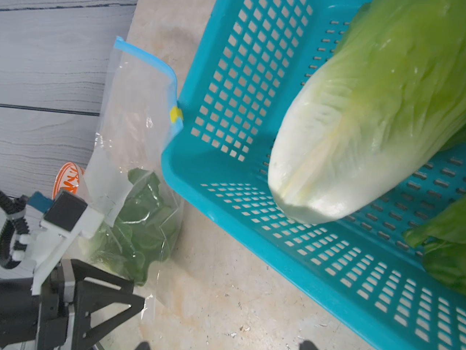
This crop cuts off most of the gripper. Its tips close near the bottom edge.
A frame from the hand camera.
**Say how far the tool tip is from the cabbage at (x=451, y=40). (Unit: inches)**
roughly 6.7 inches

